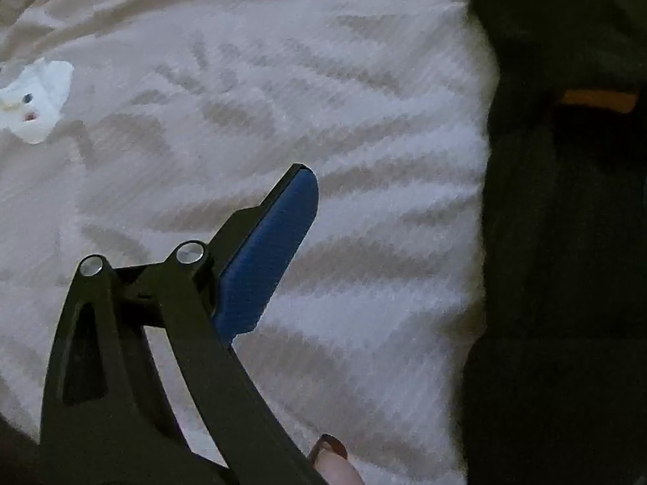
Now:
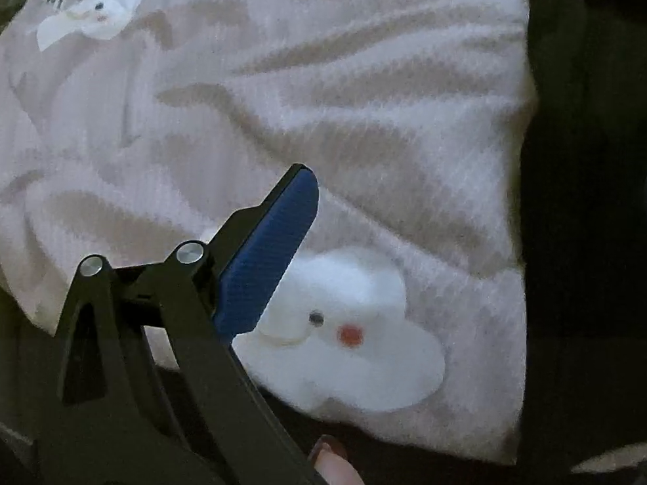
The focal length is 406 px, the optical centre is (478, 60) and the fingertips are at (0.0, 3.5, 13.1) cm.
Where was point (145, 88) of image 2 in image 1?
[70, 214]
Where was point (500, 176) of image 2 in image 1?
[439, 389]
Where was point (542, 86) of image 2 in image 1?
[493, 293]
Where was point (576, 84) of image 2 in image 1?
[533, 293]
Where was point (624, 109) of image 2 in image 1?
[589, 316]
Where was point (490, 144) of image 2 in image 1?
[428, 354]
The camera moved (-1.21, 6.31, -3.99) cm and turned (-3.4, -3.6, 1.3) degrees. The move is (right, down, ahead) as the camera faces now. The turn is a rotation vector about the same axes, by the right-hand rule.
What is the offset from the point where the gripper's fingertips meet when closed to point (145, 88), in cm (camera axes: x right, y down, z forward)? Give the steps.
Match in image 1: (70, 214)
Lens distortion: too large to triangulate
Depth by eye ≈ 17.2 cm
Right of the camera ≈ -18.9 cm
Down from the camera ≈ 1.6 cm
From the fingertips = (right, down, depth) − fingertips = (-18.9, 1.6, 17.2) − (0.0, 3.5, 13.1) = (-18.9, -1.9, 4.1) cm
If I closed now, would that point be between the fingertips? no
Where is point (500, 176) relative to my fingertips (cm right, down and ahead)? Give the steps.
Match in image 1: (439, 389)
Lens distortion: too large to triangulate
Depth by eye ≈ 15.7 cm
Right of the camera = (x − centre x) × depth ÷ focal length = (500 − 478) × 15.7 ÷ 406 = 0.9 cm
Down from the camera = (y − centre y) × depth ÷ focal length = (176 − 60) × 15.7 ÷ 406 = 4.5 cm
From the fingertips = (right, down, depth) − fingertips = (0.9, 4.5, 15.7) − (0.0, 3.5, 13.1) = (0.9, 1.0, 2.6) cm
If I closed now, would that point be between the fingertips? no
